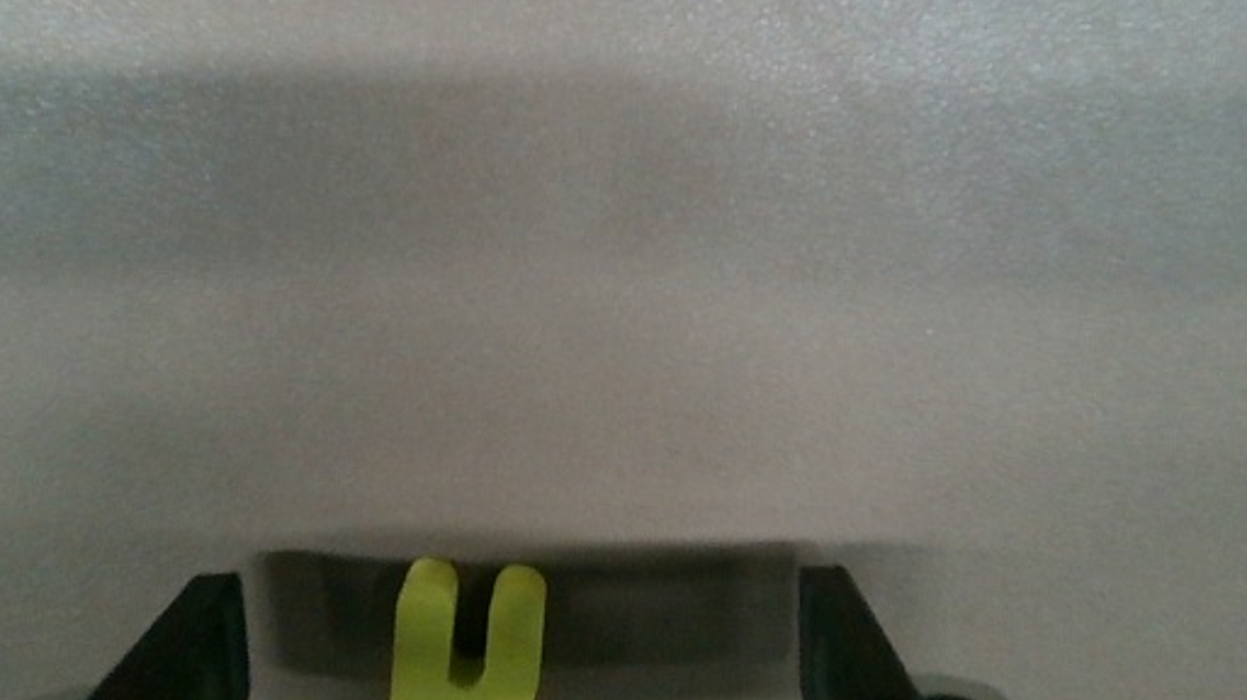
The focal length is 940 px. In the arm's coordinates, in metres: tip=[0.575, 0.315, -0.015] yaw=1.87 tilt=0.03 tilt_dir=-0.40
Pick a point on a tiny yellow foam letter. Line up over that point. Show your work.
Tiny yellow foam letter: at (443, 691)
Going straight down, the gripper lands at: (524, 582)
Offset right in the picture ≈ -0.012 m
Offset up in the picture ≈ -0.008 m
Picture right, in the arm's axes = (cos(yaw), sin(yaw)) = (cos(1.87), sin(1.87)) = (-0.295, 0.956)
Picture up, in the arm's axes = (-sin(yaw), cos(yaw)) = (-0.956, -0.295)
Move = offset right × picture right + offset up × picture up = -0.012 × (-0.295, 0.956) + (-0.008) × (-0.956, -0.295) = (0.011, -0.009) m
New position = tip + move = (0.575, 0.315) + (0.011, -0.009) = (0.586, 0.306) m
Distance to move = √(0.011² + (-0.009)²) = 0.014 m
Lined up before the move (within 0.02 m)? 0.014 < 0.02, so yes
